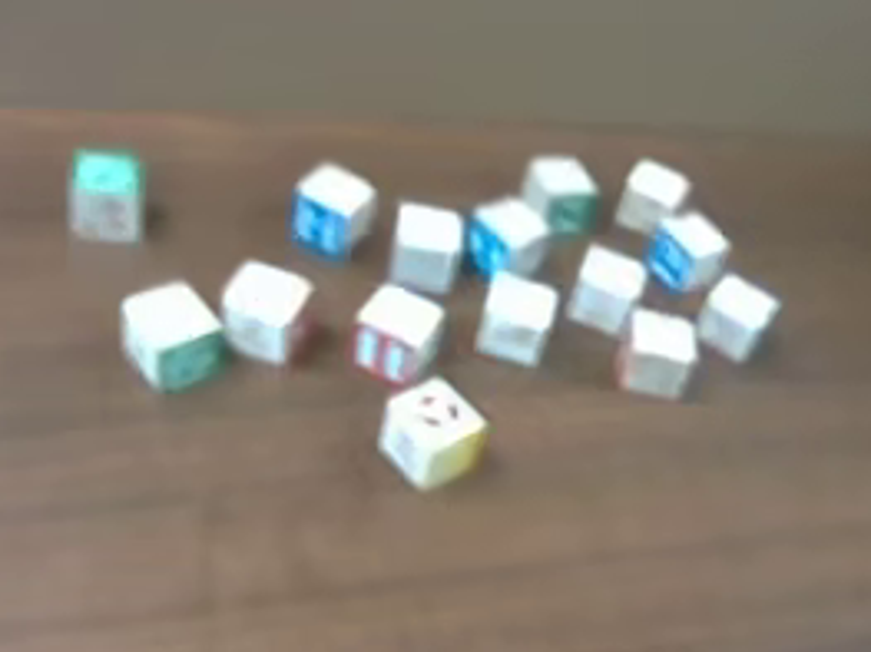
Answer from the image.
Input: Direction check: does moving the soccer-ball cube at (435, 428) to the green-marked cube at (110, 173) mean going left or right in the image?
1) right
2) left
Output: 2
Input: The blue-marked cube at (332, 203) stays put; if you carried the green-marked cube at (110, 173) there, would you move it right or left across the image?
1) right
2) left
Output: 1
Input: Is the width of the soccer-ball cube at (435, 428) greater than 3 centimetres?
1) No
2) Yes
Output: 2
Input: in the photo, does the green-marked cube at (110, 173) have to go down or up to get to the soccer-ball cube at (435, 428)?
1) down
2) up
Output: 1
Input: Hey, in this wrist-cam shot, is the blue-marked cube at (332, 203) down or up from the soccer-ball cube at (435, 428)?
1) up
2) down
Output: 1
